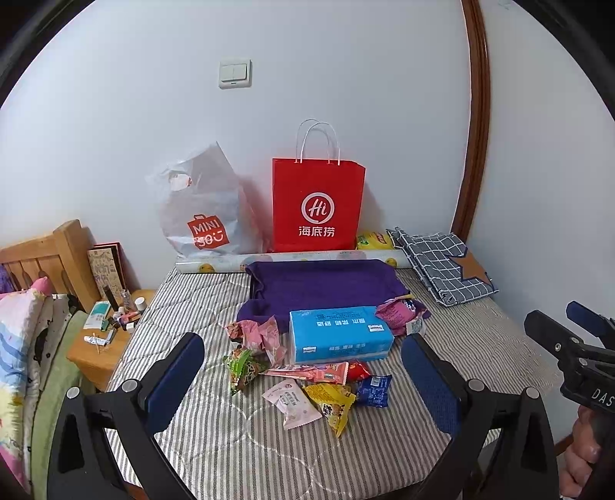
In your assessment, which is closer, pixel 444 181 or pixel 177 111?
pixel 177 111

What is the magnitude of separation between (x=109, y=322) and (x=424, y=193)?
3.865ft

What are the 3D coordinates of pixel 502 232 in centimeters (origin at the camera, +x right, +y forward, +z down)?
(64.7, 56.1, -11.4)

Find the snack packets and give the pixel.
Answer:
(327, 389)

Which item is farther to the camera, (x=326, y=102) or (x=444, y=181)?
(x=444, y=181)

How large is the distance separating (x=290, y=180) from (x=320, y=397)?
476mm

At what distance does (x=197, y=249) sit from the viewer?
1.865 feet

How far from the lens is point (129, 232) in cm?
65.8

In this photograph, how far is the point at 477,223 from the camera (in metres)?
0.681

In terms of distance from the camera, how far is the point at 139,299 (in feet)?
2.032

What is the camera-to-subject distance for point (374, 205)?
0.723m

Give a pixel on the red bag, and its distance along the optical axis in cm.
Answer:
(318, 204), 58.9 cm

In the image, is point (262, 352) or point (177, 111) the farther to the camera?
point (177, 111)

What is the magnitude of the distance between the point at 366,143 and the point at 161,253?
2.489ft

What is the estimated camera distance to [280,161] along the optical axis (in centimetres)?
52.9

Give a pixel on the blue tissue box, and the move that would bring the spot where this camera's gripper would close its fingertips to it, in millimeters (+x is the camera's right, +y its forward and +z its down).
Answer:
(340, 333), offset (56, 213, 64)

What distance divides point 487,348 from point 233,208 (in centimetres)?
65.8

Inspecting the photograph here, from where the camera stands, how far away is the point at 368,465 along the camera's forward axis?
0.675 feet

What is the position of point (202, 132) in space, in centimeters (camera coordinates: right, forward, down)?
(-28.1, 53.9, -37.5)

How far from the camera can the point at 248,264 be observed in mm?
573
